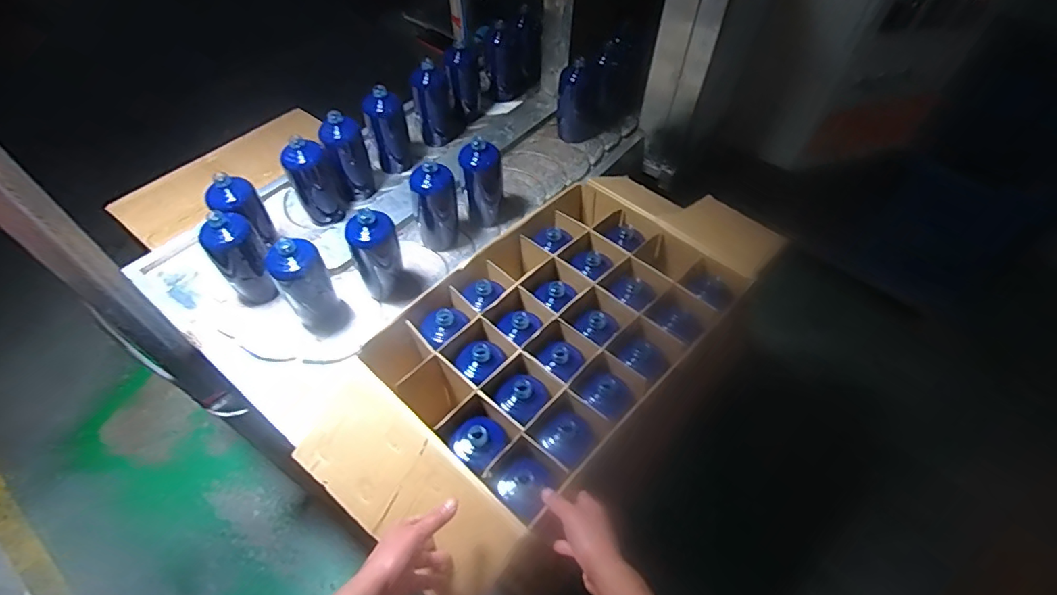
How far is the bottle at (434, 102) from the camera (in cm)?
121.4
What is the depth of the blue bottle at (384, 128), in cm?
114.6
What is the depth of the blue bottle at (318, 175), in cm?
104.4
